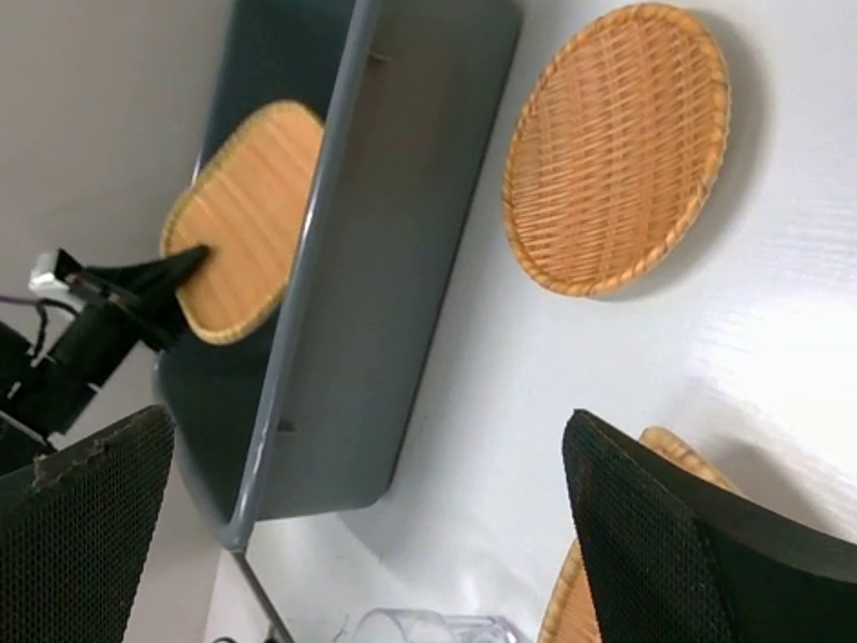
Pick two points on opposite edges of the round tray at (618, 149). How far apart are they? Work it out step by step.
Actual size ≈ 17.5 cm
Edges: (547, 289), (686, 11)
Size in pixels = sqrt((686 - 547)^2 + (289 - 11)^2) = 311 px
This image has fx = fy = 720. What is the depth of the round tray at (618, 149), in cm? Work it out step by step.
Depth = focal length * actual size / size in pixels = 720 * 17.5 / 311 = 40.5 cm
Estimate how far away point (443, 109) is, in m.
0.525
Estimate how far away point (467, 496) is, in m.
0.536
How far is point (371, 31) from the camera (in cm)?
45.9
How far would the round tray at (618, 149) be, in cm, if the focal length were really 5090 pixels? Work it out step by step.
Depth = focal length * actual size / size in pixels = 5090 * 17.5 / 311 = 286.4 cm
